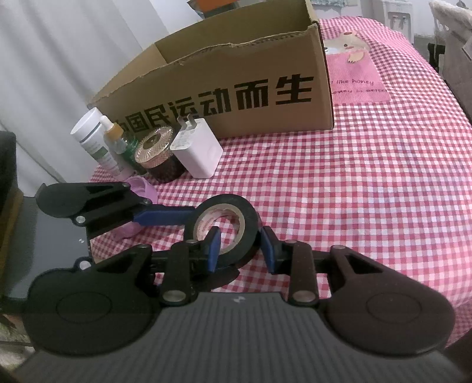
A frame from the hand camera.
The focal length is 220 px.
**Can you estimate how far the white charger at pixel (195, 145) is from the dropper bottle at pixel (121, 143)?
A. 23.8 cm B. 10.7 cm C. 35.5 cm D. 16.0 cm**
B.

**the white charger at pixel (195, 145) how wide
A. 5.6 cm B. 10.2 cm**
A.

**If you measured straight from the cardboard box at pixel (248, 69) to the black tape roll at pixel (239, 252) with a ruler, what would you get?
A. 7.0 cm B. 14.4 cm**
B.

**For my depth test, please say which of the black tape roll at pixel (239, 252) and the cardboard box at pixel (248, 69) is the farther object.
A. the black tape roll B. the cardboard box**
B.

